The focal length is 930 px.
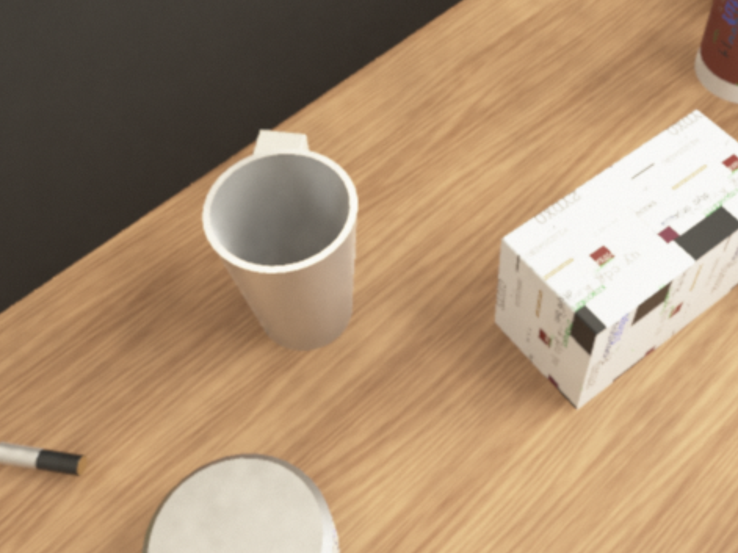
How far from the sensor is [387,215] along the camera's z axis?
557mm

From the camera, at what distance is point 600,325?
0.41 metres

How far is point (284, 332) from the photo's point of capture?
1.614ft

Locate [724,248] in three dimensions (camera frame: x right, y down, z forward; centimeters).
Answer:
(17.5, -1.4, 44.3)

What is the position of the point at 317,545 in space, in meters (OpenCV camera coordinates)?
(-0.022, 0.119, 0.421)

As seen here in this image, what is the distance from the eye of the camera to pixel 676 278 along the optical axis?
0.43 m

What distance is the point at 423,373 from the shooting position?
0.50 meters

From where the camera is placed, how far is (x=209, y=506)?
43.5 cm

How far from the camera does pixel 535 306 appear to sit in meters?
0.45

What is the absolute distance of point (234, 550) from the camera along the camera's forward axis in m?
0.42

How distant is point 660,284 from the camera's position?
0.42 metres
